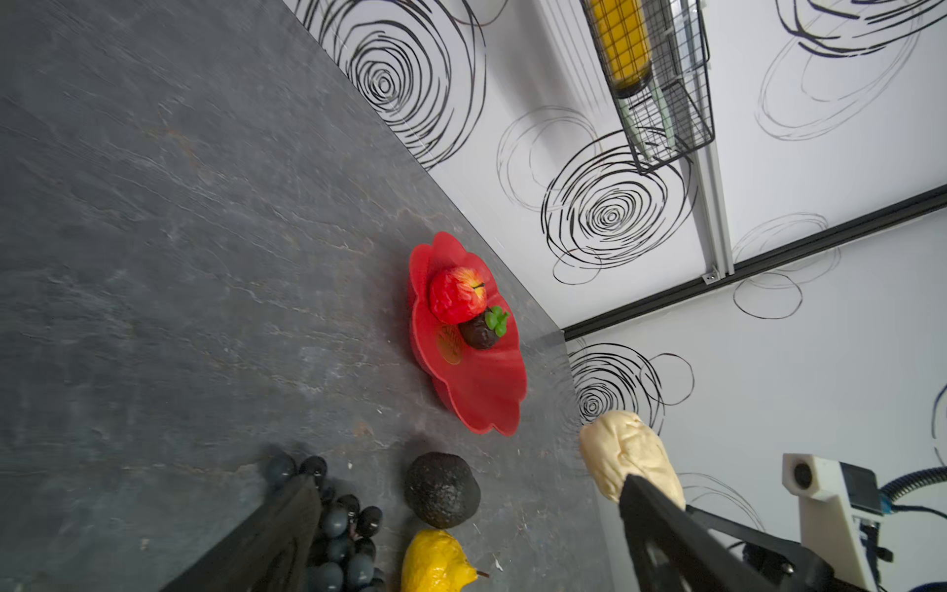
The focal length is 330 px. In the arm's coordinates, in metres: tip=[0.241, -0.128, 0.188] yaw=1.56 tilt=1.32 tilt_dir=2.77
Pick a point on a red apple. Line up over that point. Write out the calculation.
Red apple: at (458, 290)
Where the gripper would land: (187, 537)
Error right in the picture ≈ 0.162 m
Error up in the picture ≈ 0.244 m
Picture right, in the arm's axes = (cos(yaw), sin(yaw)) = (cos(1.56), sin(1.56)) = (0.011, 1.000)
Picture up, in the arm's axes = (-sin(yaw), cos(yaw)) = (-1.000, 0.011)
Move = error right × picture right + error up × picture up = 0.162 × (0.011, 1.000) + 0.244 × (-1.000, 0.011) = (-0.242, 0.165) m
New position = tip + move = (0.241, -0.128) + (-0.242, 0.165) = (-0.001, 0.037) m
Length of the move = √((-0.242)² + 0.165²) = 0.293 m
Already lined up (within 0.02 m)? 0.293 ≥ 0.02, so no
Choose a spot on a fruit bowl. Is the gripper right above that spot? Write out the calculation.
Fruit bowl: at (478, 379)
Where the gripper would land: (187, 537)
Error right in the picture ≈ 0.276 m
Error up in the picture ≈ 0.192 m
Picture right, in the arm's axes = (cos(yaw), sin(yaw)) = (cos(1.56), sin(1.56)) = (0.011, 1.000)
Picture up, in the arm's axes = (-sin(yaw), cos(yaw)) = (-1.000, 0.011)
Move = error right × picture right + error up × picture up = 0.276 × (0.011, 1.000) + 0.192 × (-1.000, 0.011) = (-0.189, 0.278) m
New position = tip + move = (0.241, -0.128) + (-0.189, 0.278) = (0.052, 0.150) m
Length of the move = √((-0.189)² + 0.278²) = 0.336 m
Lined up (within 0.02 m)? 0.336 ≥ 0.02, so no
